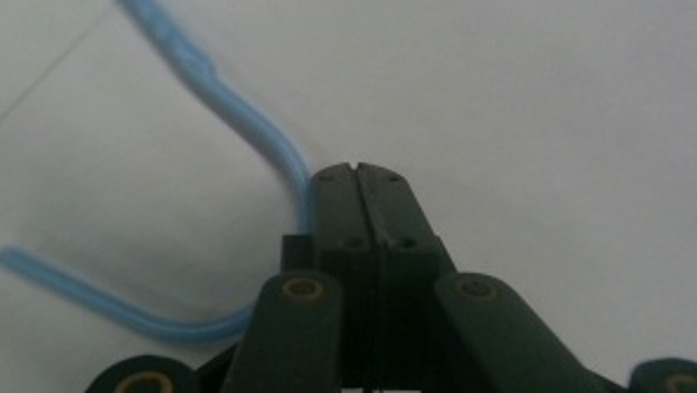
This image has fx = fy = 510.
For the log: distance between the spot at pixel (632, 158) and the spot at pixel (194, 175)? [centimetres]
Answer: 10.0 cm.
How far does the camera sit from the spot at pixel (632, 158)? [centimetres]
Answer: 12.3 cm.
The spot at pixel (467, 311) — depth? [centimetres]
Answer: 6.7 cm.
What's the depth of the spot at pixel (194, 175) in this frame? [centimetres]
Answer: 10.8 cm.
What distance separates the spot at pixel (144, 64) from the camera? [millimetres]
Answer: 108 mm.
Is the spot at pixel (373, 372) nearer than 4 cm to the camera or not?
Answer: No.
